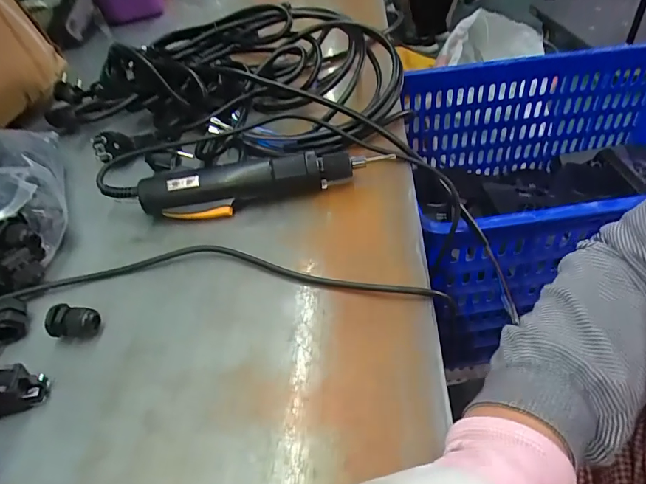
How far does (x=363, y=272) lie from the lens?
1.591 feet

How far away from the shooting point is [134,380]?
31.9cm

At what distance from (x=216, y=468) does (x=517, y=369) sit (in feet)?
0.607

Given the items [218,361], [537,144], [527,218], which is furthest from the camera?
[537,144]

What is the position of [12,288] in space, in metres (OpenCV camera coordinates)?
(-0.259, 0.039, 0.381)

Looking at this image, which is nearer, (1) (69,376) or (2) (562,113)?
(1) (69,376)

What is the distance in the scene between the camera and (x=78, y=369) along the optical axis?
0.331m

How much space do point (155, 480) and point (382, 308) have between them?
0.609 feet

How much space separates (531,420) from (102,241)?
1.318 feet

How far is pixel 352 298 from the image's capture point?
343 mm

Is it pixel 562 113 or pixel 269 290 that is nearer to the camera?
pixel 269 290

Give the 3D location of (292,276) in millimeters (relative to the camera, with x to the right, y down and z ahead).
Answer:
(-25, 29, 363)

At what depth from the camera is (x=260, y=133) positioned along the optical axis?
1.699 feet

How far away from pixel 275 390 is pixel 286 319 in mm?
59

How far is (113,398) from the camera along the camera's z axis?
0.312 meters

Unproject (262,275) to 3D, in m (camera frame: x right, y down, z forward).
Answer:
(-0.051, 0.029, 0.371)

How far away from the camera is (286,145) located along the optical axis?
0.512 metres

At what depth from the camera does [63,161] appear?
1.782 feet

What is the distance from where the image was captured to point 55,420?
30.4cm

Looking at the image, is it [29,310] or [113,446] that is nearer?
[113,446]

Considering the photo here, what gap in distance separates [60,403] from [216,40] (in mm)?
528

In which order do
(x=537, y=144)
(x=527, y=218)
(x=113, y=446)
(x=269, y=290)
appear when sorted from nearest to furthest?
(x=113, y=446)
(x=269, y=290)
(x=527, y=218)
(x=537, y=144)

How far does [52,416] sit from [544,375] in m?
0.315
